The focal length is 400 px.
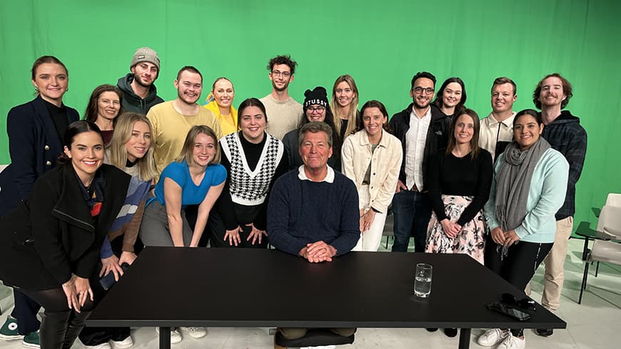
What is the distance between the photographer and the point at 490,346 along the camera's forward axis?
8.82ft

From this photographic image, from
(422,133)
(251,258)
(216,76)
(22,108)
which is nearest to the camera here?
(251,258)

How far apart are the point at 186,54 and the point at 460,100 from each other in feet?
10.9

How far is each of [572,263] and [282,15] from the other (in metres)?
4.48

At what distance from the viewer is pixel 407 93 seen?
5.32 meters

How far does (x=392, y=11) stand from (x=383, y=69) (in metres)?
0.73

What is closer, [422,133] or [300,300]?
[300,300]

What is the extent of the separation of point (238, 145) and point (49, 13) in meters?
3.51

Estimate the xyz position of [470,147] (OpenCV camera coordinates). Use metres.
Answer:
(1.12, -0.19, 2.79)

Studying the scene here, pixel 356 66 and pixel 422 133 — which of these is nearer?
pixel 422 133

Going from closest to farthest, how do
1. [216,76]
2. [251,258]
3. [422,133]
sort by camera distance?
[251,258] → [422,133] → [216,76]

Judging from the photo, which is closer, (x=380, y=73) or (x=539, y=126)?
(x=539, y=126)

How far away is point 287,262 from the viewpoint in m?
1.86

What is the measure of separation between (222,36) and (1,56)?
2453 millimetres

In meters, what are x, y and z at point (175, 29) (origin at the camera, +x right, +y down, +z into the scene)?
(-1.63, -1.75, 4.82)

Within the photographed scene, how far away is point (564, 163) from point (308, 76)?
10.8 feet

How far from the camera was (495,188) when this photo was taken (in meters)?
2.80

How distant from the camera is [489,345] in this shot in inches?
106

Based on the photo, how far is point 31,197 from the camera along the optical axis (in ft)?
6.07

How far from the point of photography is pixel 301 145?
7.37 ft

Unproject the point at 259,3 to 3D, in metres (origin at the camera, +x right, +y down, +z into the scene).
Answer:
(-0.63, -2.11, 4.93)

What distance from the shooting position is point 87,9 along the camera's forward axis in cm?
460

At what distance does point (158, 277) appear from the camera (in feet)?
5.31
